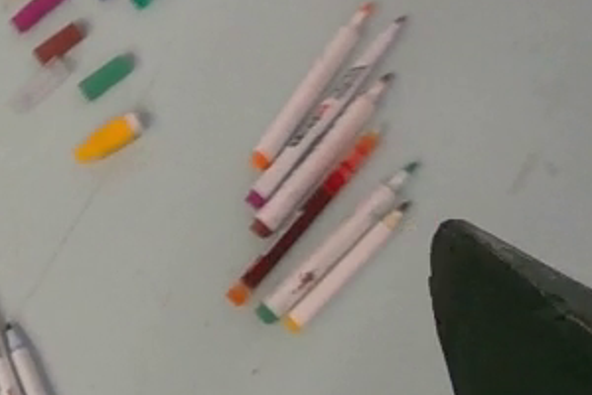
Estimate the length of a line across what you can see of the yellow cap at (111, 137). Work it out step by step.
Real size ≈ 4.1 cm
Opposite edges: (78, 158), (140, 119)
Size in the image = sqrt((140 - 78)^2 + (158 - 119)^2) = 73 px
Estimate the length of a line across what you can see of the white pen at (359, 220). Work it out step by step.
Real size ≈ 11.3 cm
Opposite edges: (261, 319), (416, 164)
Size in the image = sqrt((416 - 261)^2 + (319 - 164)^2) = 219 px
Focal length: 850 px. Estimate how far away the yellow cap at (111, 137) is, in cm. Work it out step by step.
Distance = focal length * real size / size in the image = 850 * 4.1 / 73 = 47.7 cm
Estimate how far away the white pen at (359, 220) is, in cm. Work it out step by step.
Distance = focal length * real size / size in the image = 850 * 11.3 / 219 = 43.9 cm
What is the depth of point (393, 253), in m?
0.430
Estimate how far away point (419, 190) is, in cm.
43.8
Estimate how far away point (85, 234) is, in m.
0.467
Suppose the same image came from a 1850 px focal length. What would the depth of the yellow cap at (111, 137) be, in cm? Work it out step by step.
Distance = focal length * real size / size in the image = 1850 * 4.1 / 73 = 103.9 cm
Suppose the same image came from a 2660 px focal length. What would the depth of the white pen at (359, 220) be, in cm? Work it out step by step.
Distance = focal length * real size / size in the image = 2660 * 11.3 / 219 = 137.3 cm
